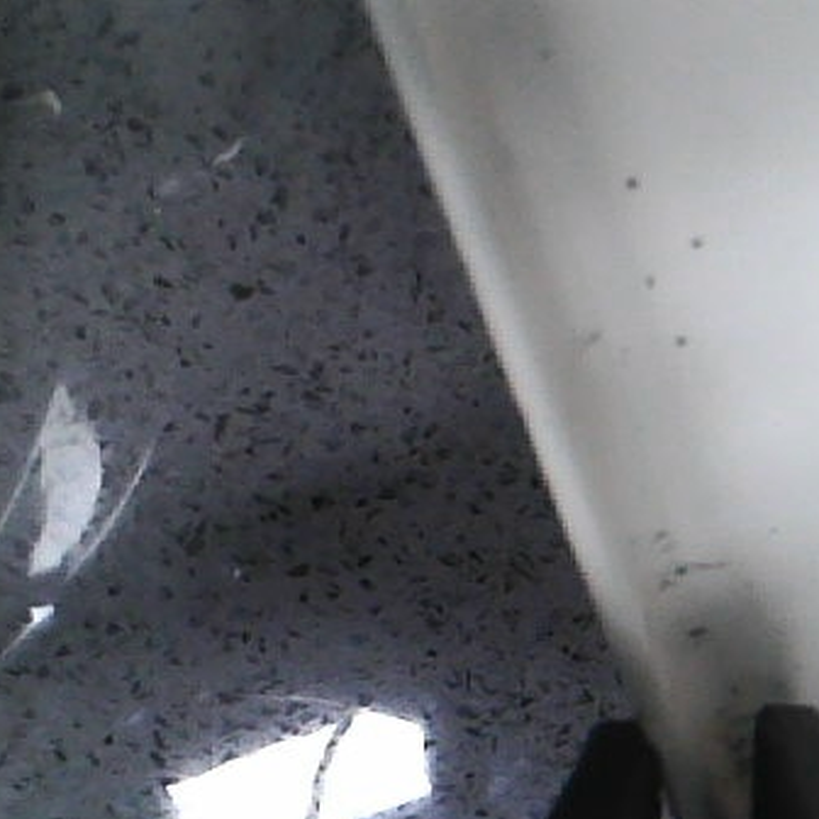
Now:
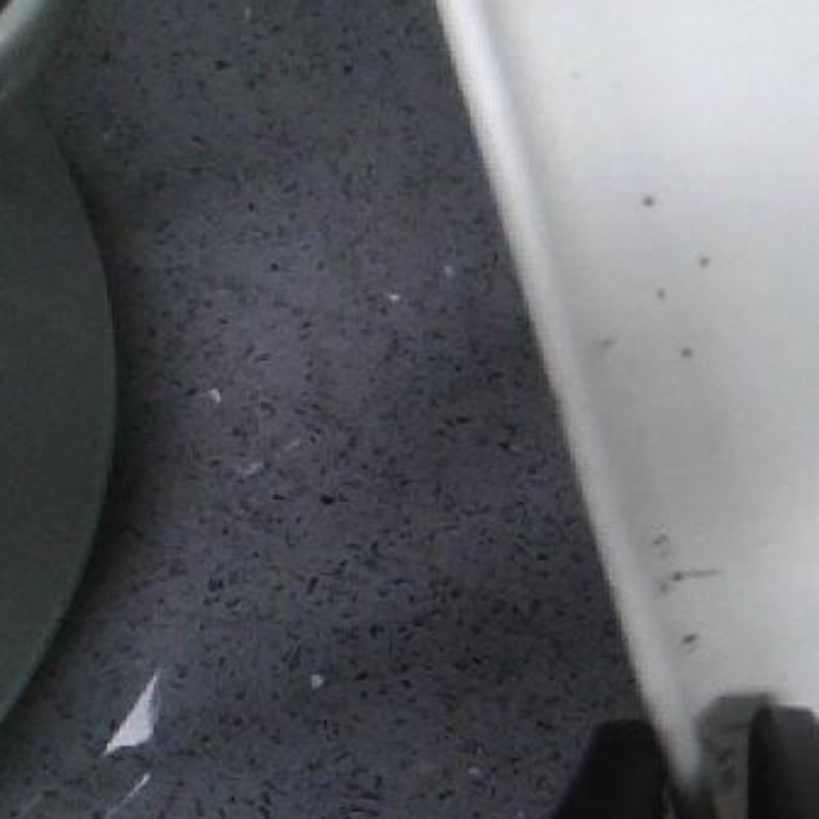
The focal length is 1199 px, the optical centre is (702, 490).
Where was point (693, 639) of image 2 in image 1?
moved
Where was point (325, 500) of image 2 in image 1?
[238, 292]
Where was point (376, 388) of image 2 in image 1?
[318, 109]
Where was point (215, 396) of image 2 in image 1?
[53, 104]
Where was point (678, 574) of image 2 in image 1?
moved
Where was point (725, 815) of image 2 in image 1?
moved
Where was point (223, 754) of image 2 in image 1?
[91, 674]
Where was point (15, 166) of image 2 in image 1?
out of view
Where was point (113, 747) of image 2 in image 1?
out of view
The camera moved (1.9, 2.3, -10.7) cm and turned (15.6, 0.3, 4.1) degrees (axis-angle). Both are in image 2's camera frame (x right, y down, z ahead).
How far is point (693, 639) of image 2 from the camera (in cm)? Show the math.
In image 1: it moved, so can't triangulate
Estimated depth ≈ 13.0 cm
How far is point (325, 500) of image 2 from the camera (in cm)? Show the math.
In image 1: (238, 292)
Lens distortion: small
Without the rotation = (238, 292) rotated by (-15.6, -0.3, -4.1) degrees = (231, 654)
Disparity in y = 654 - 500 = 154 px
Pixels from centre = 654 - 490 = 164 px
Depth = (focal length * move down - pixels from centre * move ahead) / disparity = (1199 * 2.3 - 164 * (-10.7)) / 154 = (2757.7 - (-1754.8)) / 154 = 4512.5 / 154 = 29.3 cm
